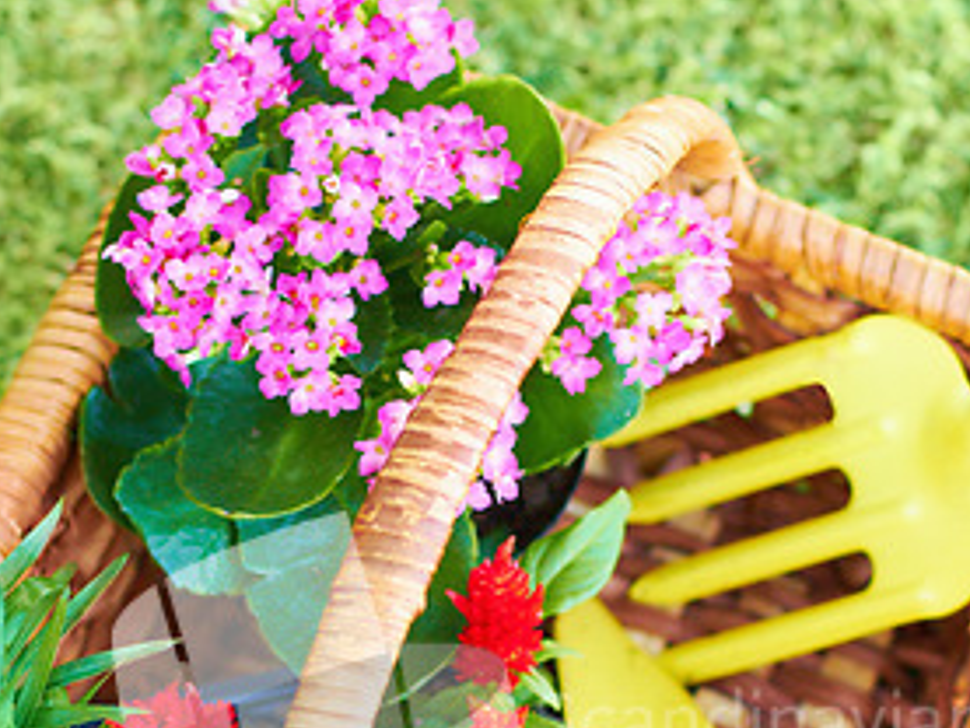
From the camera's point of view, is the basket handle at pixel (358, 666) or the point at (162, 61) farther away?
The point at (162, 61).
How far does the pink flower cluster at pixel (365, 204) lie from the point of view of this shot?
0.711 meters.
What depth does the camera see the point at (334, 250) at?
0.712 meters.
